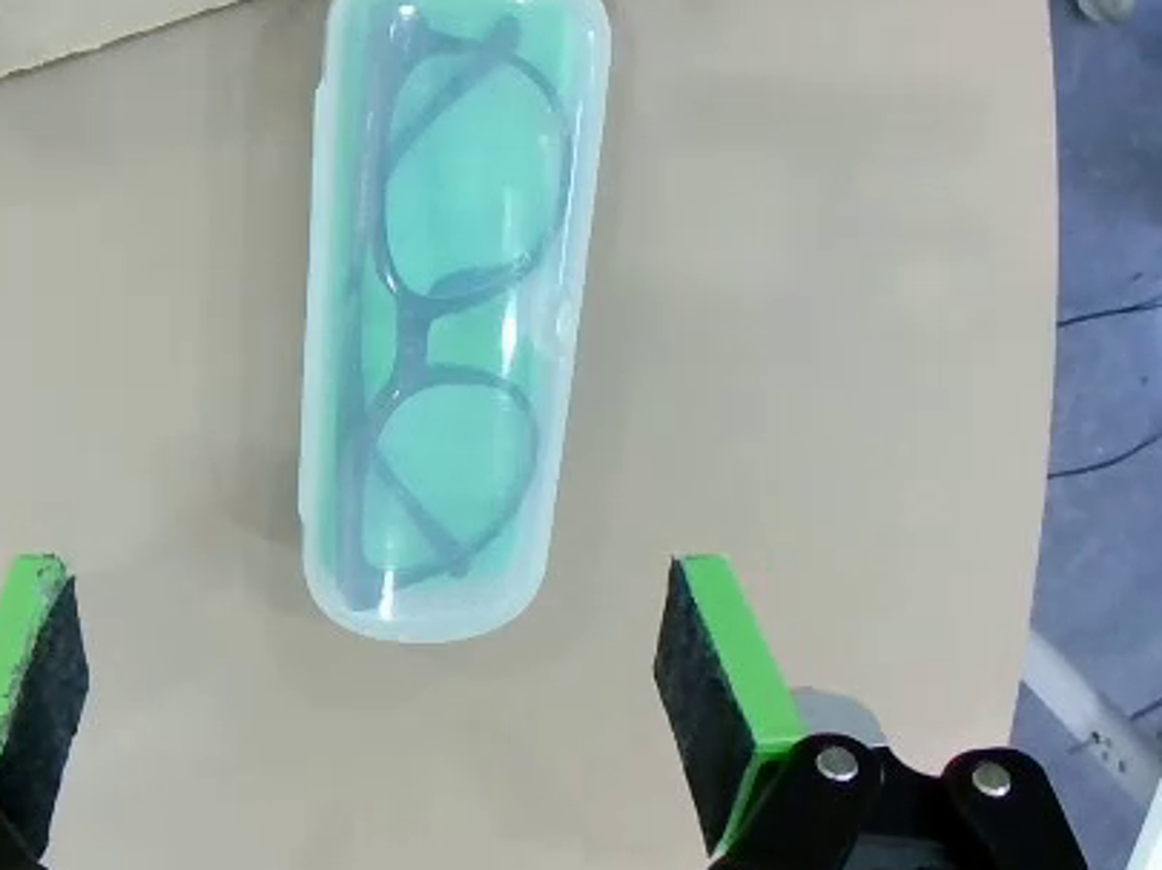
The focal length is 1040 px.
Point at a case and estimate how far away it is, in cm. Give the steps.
Position in the image: (454, 297)
Endpoints: (308, 283), (577, 308)
Apparent span = sqrt((577 - 308)**2 + (308 - 283)**2) = 270 px
Real span ~ 6.1 cm
Distance from the camera = focal length * real span / apparent span = 1040 * 6.1 / 270 = 23.5 cm
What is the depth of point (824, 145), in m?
0.253
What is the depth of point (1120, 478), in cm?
147.4
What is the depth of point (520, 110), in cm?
21.4
